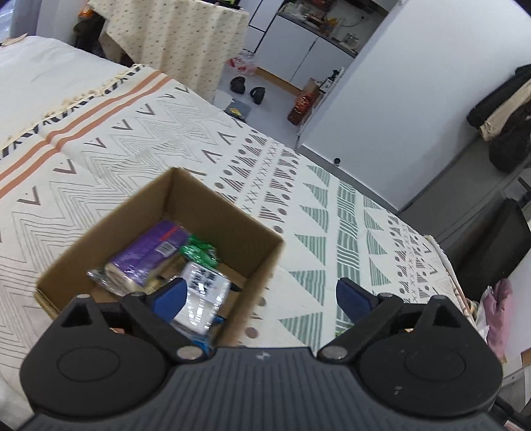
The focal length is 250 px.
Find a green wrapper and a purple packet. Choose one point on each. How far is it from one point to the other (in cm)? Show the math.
Green wrapper: at (199, 252), depth ≈ 27.0 cm
Purple packet: at (149, 252), depth ≈ 24.1 cm
Offset across the image ≈ 4.9 cm
Depth offset = 27.0 − 24.1 = 2.9 cm
Total distance = √(offset across the image² + depth offset²) = √(4.9² + 2.9²) = 5.7 cm
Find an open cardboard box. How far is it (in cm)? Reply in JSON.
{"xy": [212, 212], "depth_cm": 28.0}
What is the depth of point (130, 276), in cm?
20.9
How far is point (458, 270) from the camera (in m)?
0.681
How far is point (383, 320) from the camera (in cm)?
7.4
